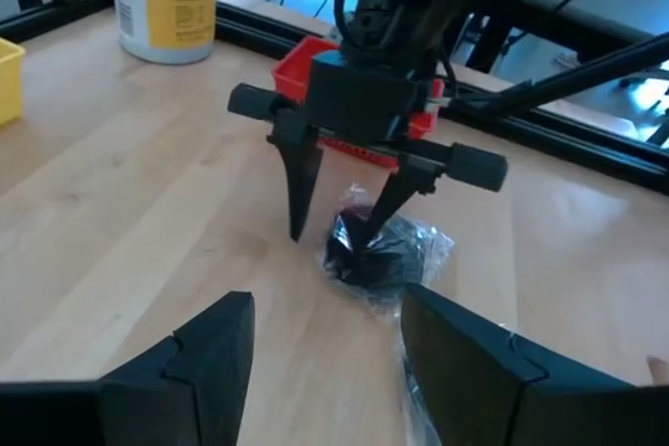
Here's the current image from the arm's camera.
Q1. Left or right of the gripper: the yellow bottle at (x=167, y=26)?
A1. left

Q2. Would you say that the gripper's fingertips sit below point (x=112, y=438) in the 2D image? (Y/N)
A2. N

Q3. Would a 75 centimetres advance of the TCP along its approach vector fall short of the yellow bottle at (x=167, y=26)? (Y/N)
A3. N

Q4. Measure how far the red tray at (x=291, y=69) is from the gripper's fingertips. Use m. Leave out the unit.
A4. 0.335

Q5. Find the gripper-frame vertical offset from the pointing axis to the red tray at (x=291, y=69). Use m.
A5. 0.067 up

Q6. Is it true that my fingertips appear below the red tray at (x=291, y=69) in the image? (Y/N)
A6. Y

